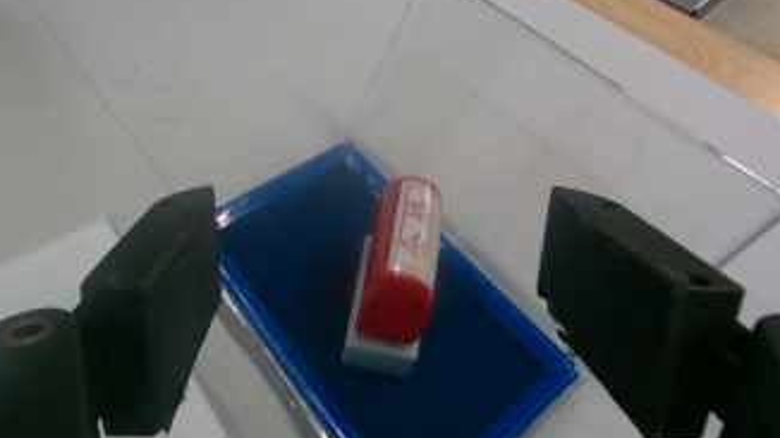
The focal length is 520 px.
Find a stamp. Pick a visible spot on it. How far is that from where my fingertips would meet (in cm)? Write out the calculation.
Where the fingertips would meet: pixel (375, 223), depth ~ 11.2 cm
Stamp: pixel (398, 259), depth ~ 14.6 cm
Forward = object depth - fingertip depth = 14.6 - 11.2 = 3.4 cm
Right of the fingertips ~ 0.9 cm
Down from the fingertips ~ 1.2 cm
Distance = sqrt(forward**2 + right**2 + down**2) = sqrt(3.4**2 + 0.9**2 + 1.2**2) = 3.7 cm
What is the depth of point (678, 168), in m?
0.165
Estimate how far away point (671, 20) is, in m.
0.387
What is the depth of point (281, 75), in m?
0.288
